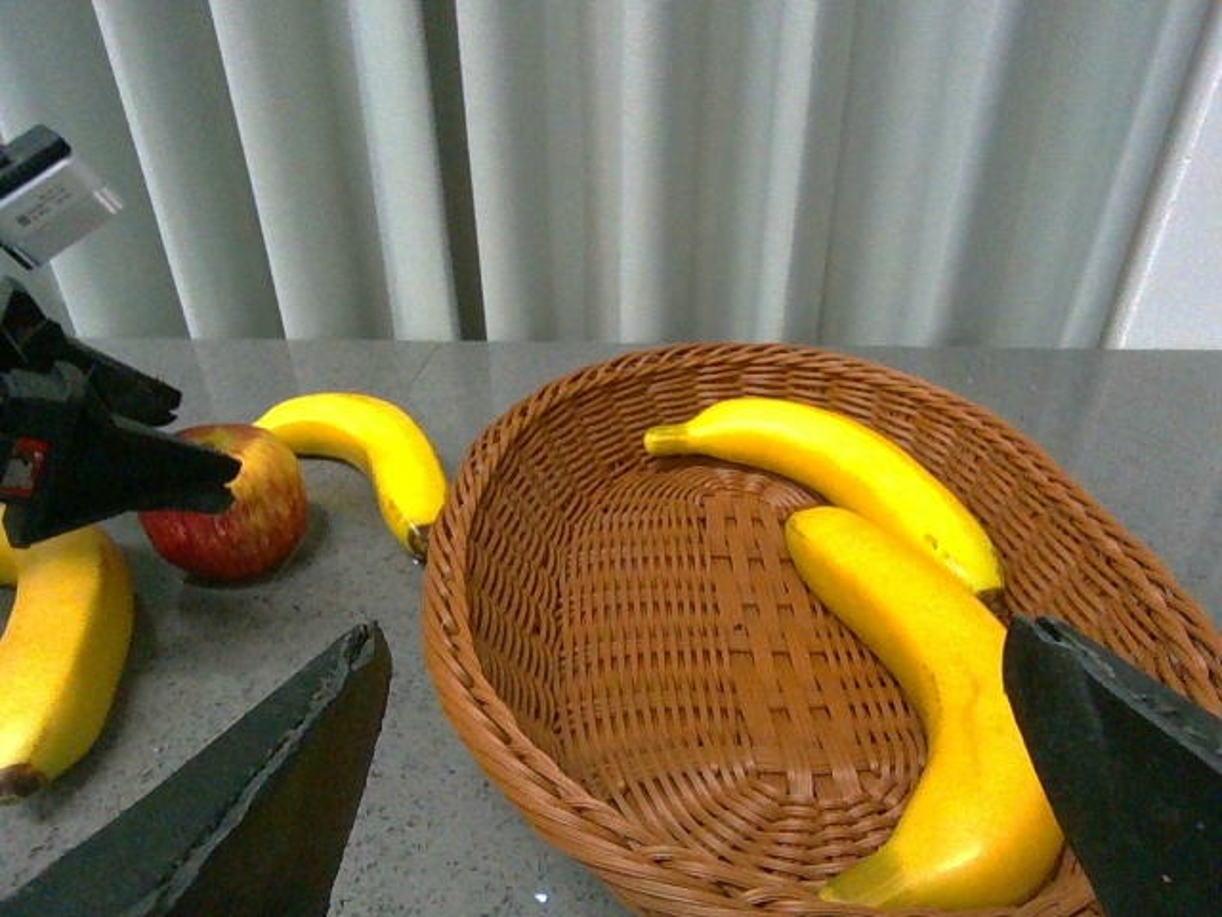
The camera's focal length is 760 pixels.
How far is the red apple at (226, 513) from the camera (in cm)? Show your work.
True size ≈ 7.3 cm
Edge pixels: (196, 574), (267, 430)
Apparent size = √((267 − 196)² + (574 − 430)²) = 161 px
Distance from the camera = focal length × true size / apparent size = 760 × 7.3 / 161 = 34.5 cm
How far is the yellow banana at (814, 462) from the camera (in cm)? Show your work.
True size ≈ 15.9 cm
Edge pixels: (699, 413), (987, 537)
Apparent size = √((987 − 699)² + (537 − 413)²) = 314 px
Distance from the camera = focal length × true size / apparent size = 760 × 15.9 / 314 = 38.5 cm
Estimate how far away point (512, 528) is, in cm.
32.9
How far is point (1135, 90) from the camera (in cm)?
54.5
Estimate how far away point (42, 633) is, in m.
0.280
